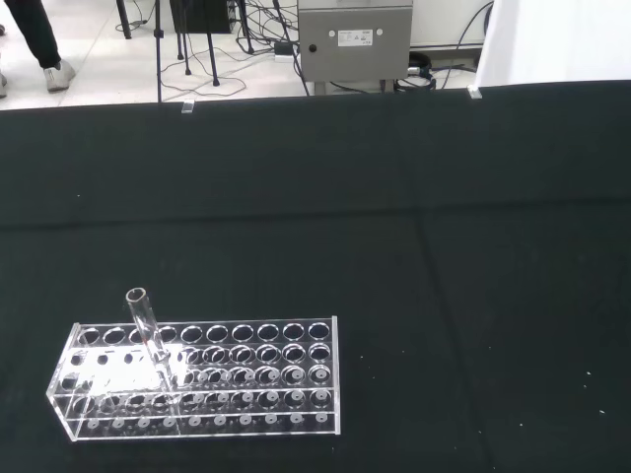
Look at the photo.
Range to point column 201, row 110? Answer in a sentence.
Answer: The distance from the camera to point column 201, row 110 is 103.8 centimetres.
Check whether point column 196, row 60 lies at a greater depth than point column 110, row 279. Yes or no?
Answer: yes
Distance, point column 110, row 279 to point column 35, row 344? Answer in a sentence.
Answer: The vector from point column 110, row 279 to point column 35, row 344 has a length of 11.2 centimetres.
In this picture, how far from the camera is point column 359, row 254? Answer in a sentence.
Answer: Point column 359, row 254 is at a depth of 74.6 centimetres.
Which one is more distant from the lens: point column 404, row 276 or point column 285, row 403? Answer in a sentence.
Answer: Given point column 404, row 276 and point column 285, row 403, the farther one from the lens is point column 404, row 276.
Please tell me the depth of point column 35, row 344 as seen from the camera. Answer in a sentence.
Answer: Along the camera's viewing axis, point column 35, row 344 is 64.9 centimetres out.
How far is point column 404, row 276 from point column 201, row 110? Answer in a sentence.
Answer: distance from point column 404, row 276 to point column 201, row 110 is roughly 51.6 centimetres
